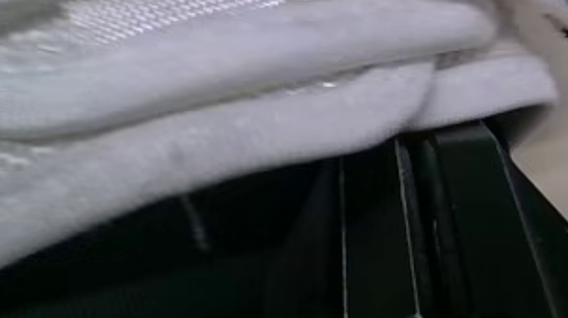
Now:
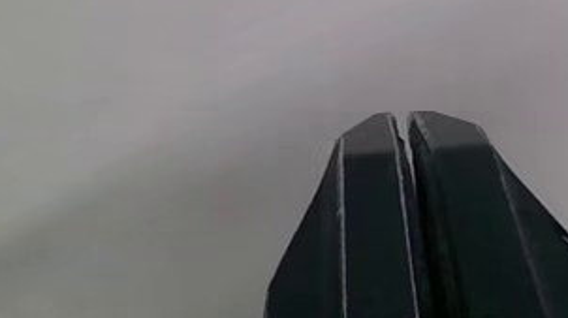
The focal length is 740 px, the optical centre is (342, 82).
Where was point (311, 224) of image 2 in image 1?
on the gripper
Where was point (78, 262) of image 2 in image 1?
out of view
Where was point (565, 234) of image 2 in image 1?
on the gripper
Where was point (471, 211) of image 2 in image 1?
on the gripper
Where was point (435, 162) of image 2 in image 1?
on the gripper
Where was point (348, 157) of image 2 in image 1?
on the gripper
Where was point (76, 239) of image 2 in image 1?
out of view
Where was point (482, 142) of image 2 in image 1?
on the gripper
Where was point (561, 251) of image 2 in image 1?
on the gripper
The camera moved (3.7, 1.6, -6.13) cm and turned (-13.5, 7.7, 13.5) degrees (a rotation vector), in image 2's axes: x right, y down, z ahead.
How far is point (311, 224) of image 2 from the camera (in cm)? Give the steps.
Match in image 1: it moves with the camera, so can't triangulate
Depth by eye ≈ 7.2 cm
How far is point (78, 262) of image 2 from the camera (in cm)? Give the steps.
Match in image 1: out of view, so can't triangulate
Depth by eye ≈ 12.1 cm
